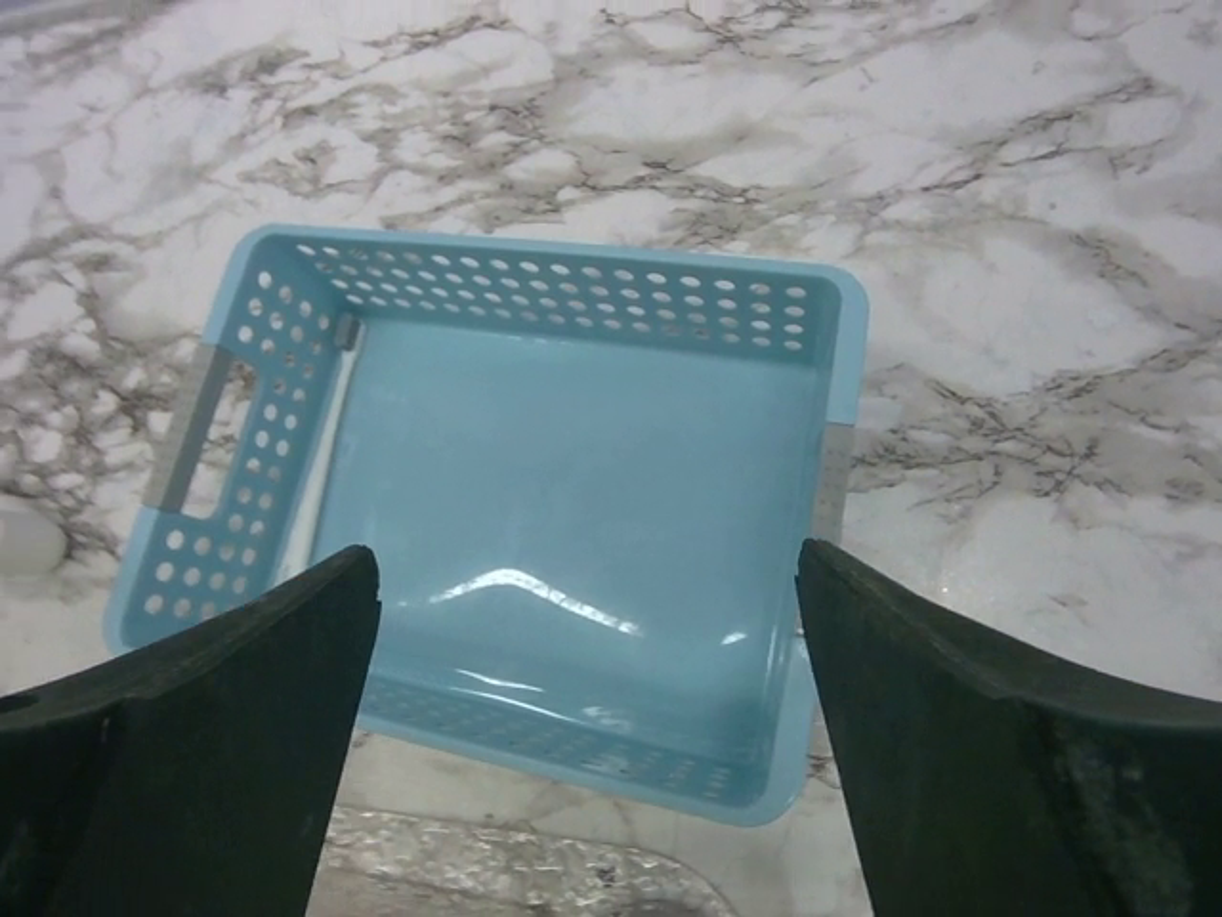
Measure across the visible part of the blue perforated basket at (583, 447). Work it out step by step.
Real size ≈ 20.9 cm
Edges: (448, 749), (520, 242)
Size in pixels = √((520 − 448)² + (749 − 242)²) = 512 px
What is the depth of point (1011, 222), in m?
0.372
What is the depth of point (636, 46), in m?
0.450
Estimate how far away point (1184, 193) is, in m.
0.359
